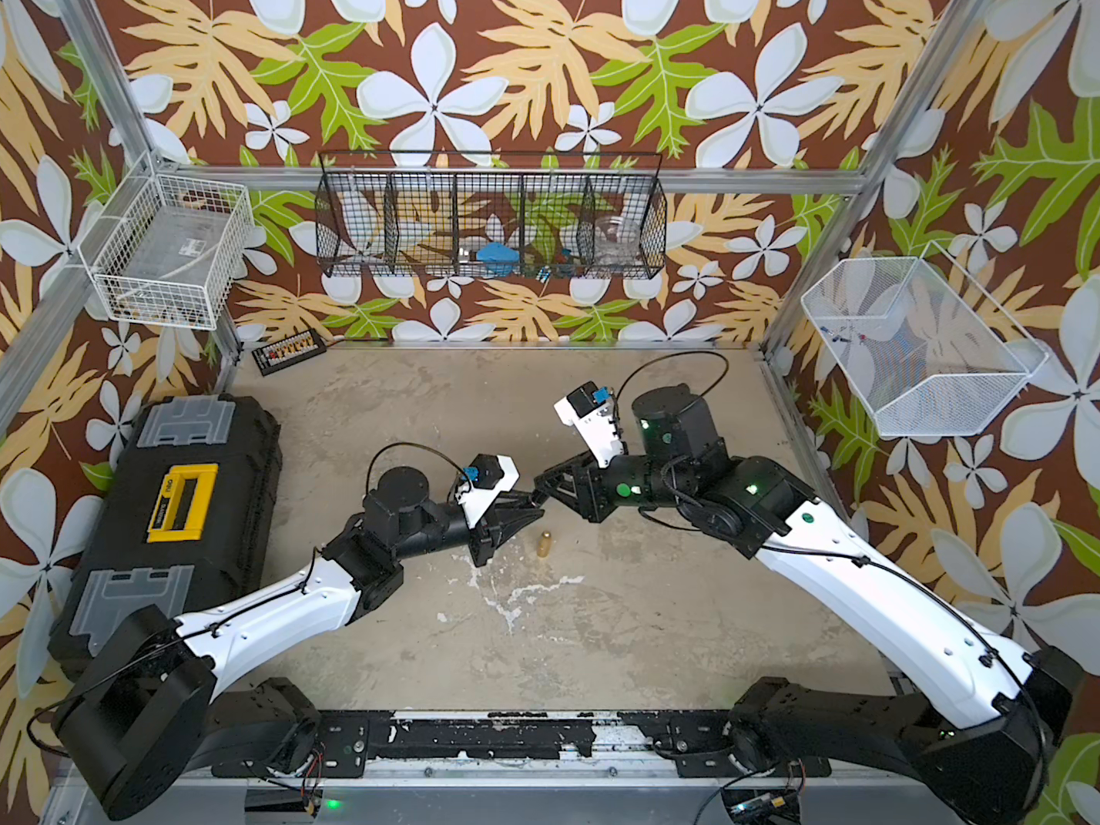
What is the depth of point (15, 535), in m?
0.670
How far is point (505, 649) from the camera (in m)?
0.839
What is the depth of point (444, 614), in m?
0.873
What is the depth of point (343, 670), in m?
0.823
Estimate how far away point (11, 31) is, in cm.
67.0
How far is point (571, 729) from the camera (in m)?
0.776
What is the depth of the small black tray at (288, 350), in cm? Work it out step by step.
Real size ≈ 14.2 cm
Edges: (255, 362), (321, 339)
Size in the image = sqrt((321 - 255)^2 + (362 - 339)^2) = 70 px
Focal length ≈ 560 px
Distance from the camera = focal length * real size / size in the image = 560 * 14.2 / 70 = 113.6 cm
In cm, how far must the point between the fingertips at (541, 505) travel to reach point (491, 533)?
9.6
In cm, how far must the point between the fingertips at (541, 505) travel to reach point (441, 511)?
13.6
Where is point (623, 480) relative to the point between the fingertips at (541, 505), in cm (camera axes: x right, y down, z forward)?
7.4, -5.0, -12.2
